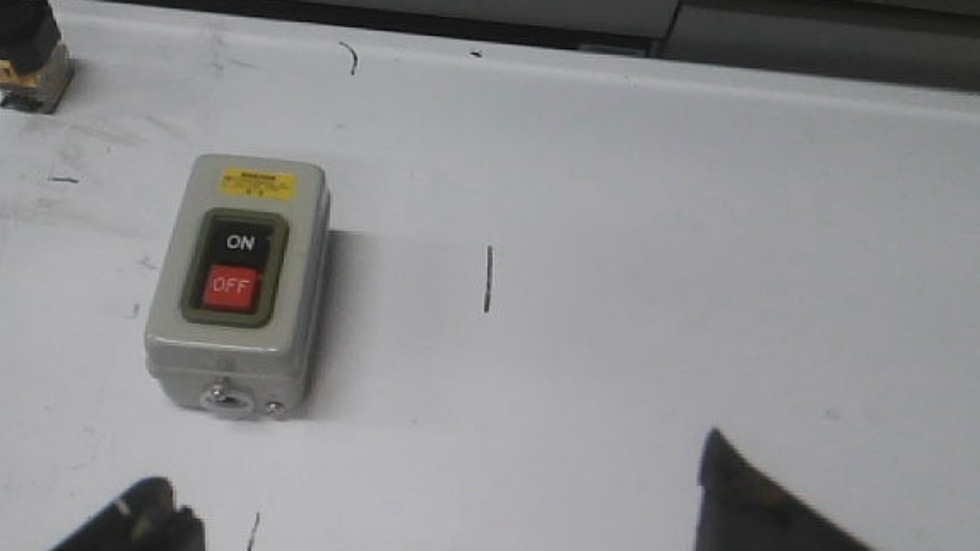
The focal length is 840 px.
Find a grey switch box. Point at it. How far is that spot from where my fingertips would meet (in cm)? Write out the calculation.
Where the fingertips would meet: pixel (449, 532), depth ≈ 11.7 cm
Grey switch box: pixel (230, 334), depth ≈ 30.7 cm
Ahead = object depth - fingertip depth = 30.7 - 11.7 = 19.0 cm
Right of the fingertips ≈ -7.5 cm
Down from the fingertips ≈ -2.0 cm
Distance = √(ahead² + right² + down²) = √(19.0² + (-7.5)² + (-2.0)²) = 20.5 cm
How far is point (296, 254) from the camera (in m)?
0.328
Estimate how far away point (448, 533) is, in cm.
32.2
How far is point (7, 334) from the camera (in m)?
0.357
